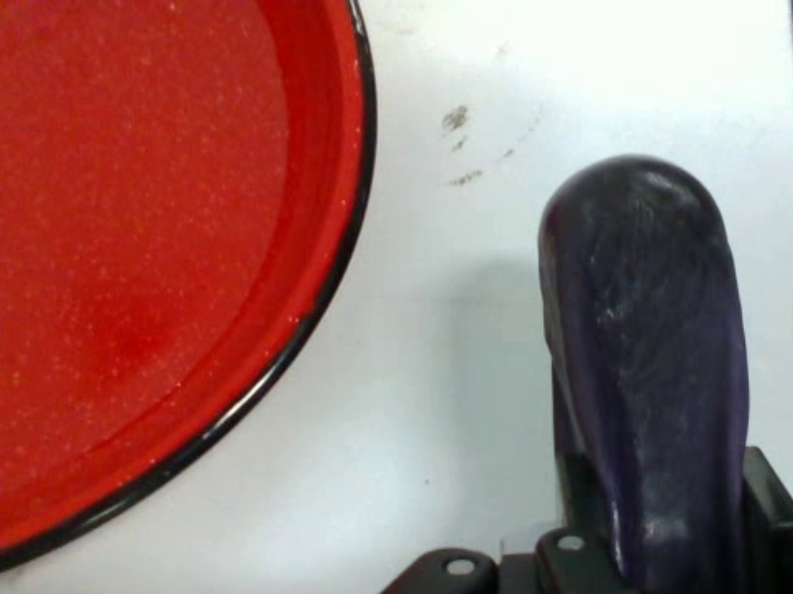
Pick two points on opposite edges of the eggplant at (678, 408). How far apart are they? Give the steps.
True size ≈ 3.3 cm
Opposite edges: (569, 421), (748, 400)
Size in pixels = √((748 − 569)² + (421 − 400)²) = 180 px
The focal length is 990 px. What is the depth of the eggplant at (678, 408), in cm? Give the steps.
Distance from the camera = focal length × true size ÷ size in pixels = 990 × 3.3 ÷ 180 = 18.1 cm
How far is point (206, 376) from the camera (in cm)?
23.8
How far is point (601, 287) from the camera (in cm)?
18.0
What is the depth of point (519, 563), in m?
0.157
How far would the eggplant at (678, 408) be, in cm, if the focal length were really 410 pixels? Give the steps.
Distance from the camera = focal length × true size ÷ size in pixels = 410 × 3.3 ÷ 180 = 7.5 cm
